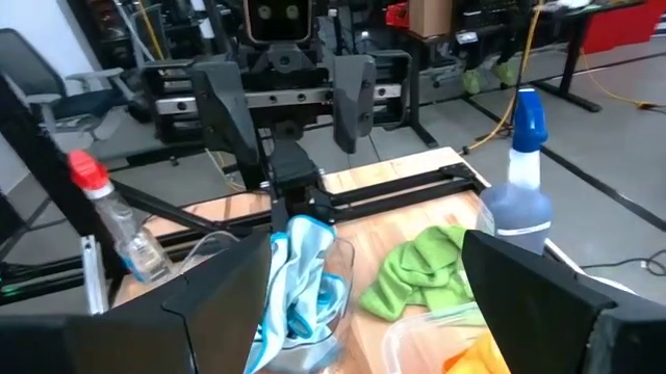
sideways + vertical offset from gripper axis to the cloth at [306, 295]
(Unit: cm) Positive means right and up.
[-6, -25]
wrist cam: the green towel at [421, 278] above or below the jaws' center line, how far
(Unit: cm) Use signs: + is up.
-26
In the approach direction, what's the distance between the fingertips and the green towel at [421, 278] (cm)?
34
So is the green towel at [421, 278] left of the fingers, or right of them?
right
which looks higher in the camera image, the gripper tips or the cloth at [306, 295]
the gripper tips
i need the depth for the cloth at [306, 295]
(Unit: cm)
47
